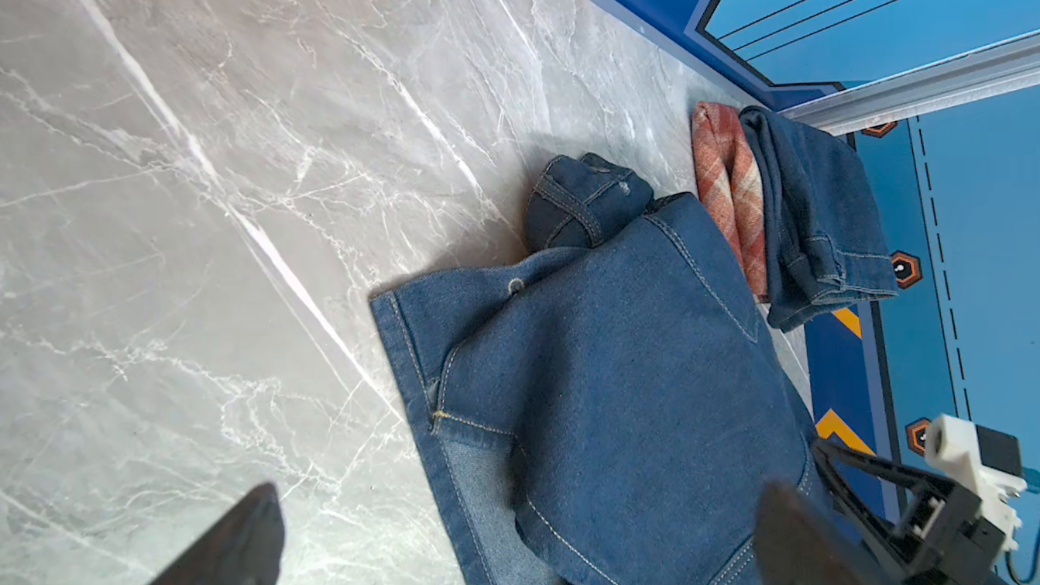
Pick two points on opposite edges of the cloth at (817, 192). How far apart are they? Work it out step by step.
Actual span ≈ 22.1 cm
Edges: (808, 125), (833, 310)
Span in the image = √((833 - 808)² + (310 - 125)²) = 187 px
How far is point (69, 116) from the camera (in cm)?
20.8
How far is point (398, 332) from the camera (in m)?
0.287
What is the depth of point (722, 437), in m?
0.331
